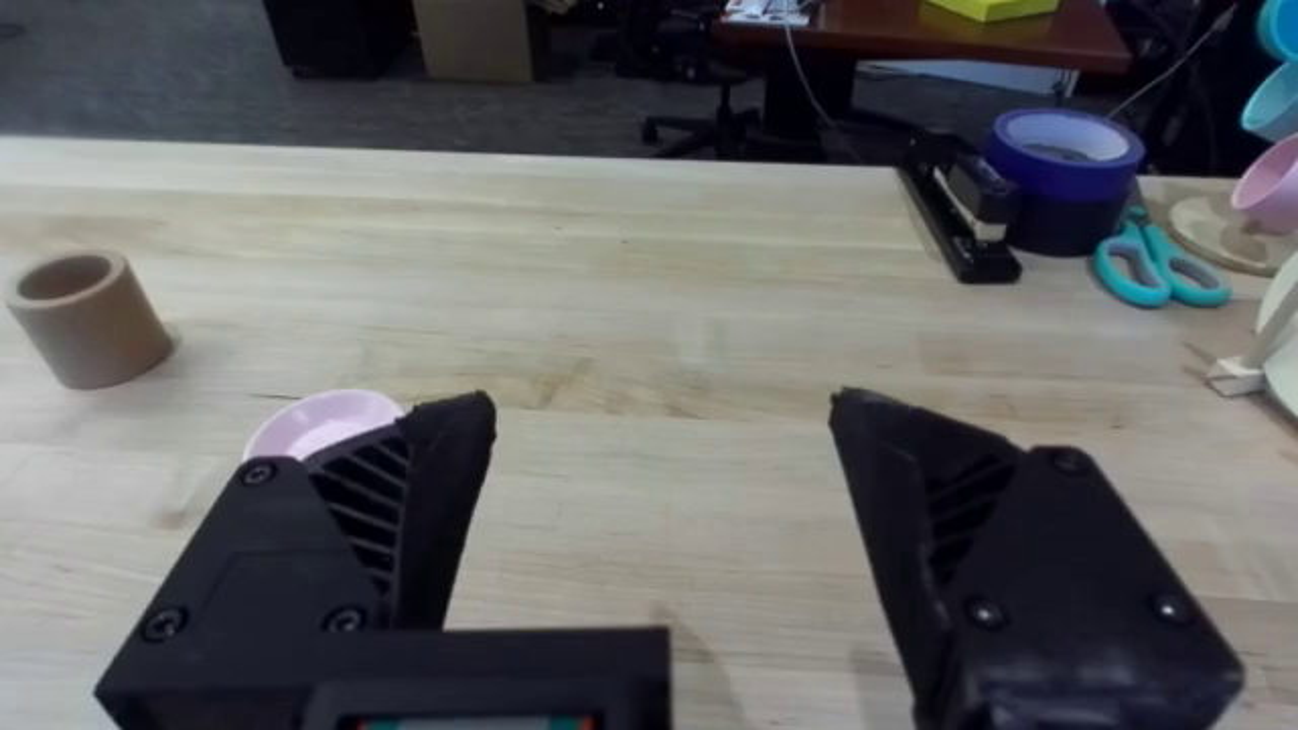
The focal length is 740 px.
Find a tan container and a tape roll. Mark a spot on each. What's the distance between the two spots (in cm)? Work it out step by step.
Tan container: at (88, 319), depth ≈ 39.6 cm
Tape roll: at (1065, 153), depth ≈ 53.5 cm
Gap in the image plane ≈ 61.2 cm
Depth gap = 53.5 - 39.6 = 13.9 cm
Straight-line distance = sqrt(gap in the image plane^2 + depth gap^2) = sqrt(61.2^2 + 13.9^2) = 62.8 cm
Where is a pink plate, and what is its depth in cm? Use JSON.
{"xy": [315, 426], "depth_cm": 39.0}
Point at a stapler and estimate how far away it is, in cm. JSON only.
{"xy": [964, 203], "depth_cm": 51.2}
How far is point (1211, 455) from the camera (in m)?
0.38
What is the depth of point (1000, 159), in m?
0.52
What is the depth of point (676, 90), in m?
3.09
